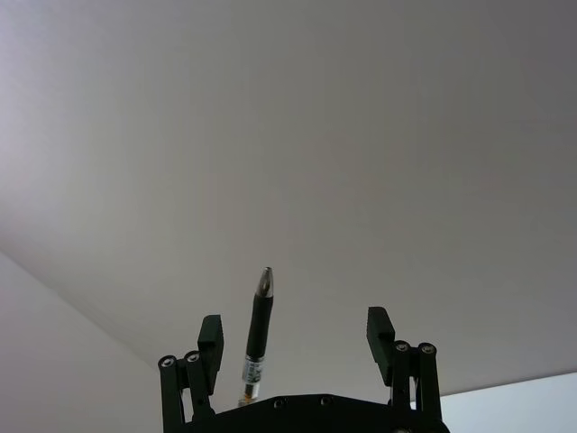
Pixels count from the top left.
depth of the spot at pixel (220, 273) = 0.45 metres
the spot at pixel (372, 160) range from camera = 0.27 metres
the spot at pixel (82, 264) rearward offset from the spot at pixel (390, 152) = 0.36 metres
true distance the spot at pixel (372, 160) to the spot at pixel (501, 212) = 0.10 metres
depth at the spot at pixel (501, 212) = 0.26 metres
